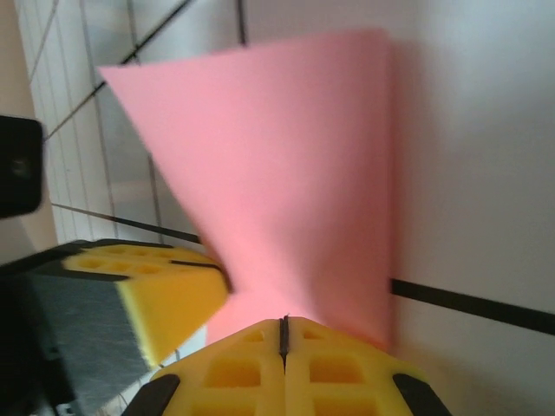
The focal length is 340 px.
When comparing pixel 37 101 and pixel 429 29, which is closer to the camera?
pixel 429 29

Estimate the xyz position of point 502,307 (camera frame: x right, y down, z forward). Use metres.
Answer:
(0.043, 0.018, 0.065)

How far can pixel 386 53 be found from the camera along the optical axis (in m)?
0.075

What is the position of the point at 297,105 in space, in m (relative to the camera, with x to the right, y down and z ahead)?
(0.006, -0.029, 0.093)

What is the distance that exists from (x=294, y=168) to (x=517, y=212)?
0.054 meters

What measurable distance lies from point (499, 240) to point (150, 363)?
4.55 inches

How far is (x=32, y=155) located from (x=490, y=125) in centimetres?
17.1

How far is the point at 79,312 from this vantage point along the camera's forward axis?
0.399ft

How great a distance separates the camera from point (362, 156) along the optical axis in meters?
0.083

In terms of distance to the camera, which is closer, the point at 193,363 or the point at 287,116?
the point at 193,363

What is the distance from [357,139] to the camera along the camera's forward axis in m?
0.083

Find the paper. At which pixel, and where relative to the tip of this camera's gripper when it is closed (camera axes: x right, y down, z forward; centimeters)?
(286, 165), offset (0.1, -4.8, 0.6)

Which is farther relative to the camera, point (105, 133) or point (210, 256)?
point (105, 133)

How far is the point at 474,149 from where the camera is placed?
0.212 feet

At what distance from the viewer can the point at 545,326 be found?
60 mm

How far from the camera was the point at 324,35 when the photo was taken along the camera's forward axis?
87mm

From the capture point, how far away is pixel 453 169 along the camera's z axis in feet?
0.224
